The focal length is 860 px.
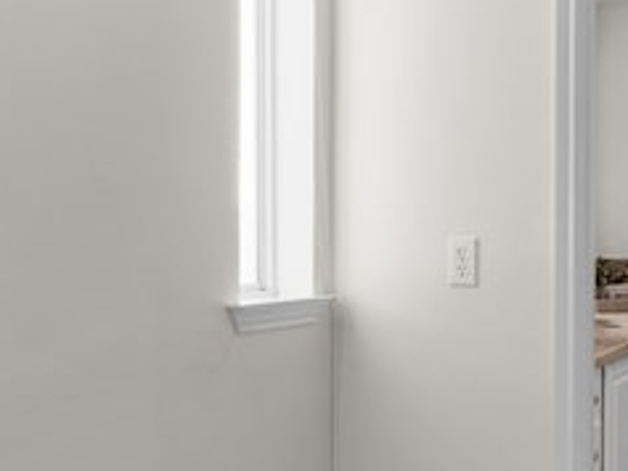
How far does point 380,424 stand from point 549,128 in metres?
0.90

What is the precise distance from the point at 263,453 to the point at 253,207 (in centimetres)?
66

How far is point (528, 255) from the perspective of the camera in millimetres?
2075

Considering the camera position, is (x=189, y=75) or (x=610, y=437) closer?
(x=189, y=75)

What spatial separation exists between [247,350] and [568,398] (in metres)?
0.77

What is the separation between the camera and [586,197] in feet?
6.78

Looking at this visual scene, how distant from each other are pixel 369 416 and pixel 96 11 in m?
1.27

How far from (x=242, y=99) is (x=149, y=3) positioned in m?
0.53

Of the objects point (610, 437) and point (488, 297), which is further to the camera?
point (610, 437)

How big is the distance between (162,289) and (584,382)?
1.03 m

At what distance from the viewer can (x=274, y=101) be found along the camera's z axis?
238 cm

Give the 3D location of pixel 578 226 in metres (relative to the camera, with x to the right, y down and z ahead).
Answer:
(0.63, -0.02, 2.04)

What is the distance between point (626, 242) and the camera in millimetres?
4150

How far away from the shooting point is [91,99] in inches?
65.9

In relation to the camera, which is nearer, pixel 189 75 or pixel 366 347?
pixel 189 75

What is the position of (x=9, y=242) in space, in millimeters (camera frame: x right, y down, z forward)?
(-533, 12, 1522)

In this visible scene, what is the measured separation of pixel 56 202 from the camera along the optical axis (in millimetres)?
1605

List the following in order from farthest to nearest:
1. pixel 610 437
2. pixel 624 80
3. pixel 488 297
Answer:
pixel 624 80 > pixel 610 437 > pixel 488 297

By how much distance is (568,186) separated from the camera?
2.02 m

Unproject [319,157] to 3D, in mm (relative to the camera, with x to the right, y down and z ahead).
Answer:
(16, -211, 2339)

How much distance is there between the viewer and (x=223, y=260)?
2004mm

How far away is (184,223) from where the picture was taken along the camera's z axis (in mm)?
1891

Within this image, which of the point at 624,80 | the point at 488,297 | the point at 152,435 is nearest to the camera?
the point at 152,435
